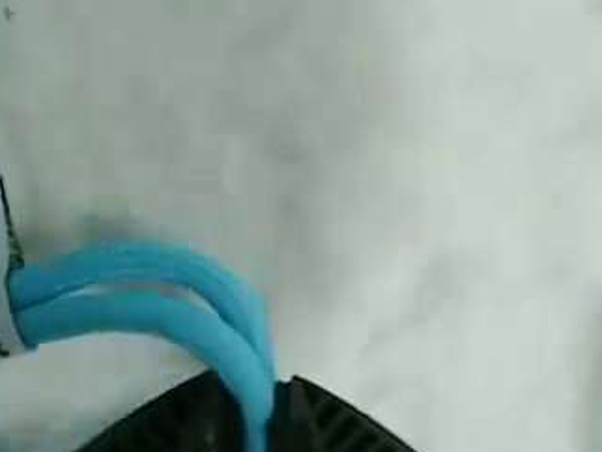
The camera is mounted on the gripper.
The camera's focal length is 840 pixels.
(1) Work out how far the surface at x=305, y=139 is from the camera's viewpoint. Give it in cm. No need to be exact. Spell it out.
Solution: Thirteen centimetres
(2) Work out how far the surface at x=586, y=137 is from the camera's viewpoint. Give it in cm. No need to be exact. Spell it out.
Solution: Thirteen centimetres
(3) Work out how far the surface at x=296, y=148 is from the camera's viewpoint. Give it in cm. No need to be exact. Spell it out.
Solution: Thirteen centimetres
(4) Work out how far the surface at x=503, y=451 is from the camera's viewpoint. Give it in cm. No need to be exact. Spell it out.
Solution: Fifteen centimetres
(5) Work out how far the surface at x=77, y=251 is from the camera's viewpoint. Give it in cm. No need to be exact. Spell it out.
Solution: Thirteen centimetres
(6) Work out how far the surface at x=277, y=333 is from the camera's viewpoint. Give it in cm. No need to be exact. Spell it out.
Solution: Fourteen centimetres
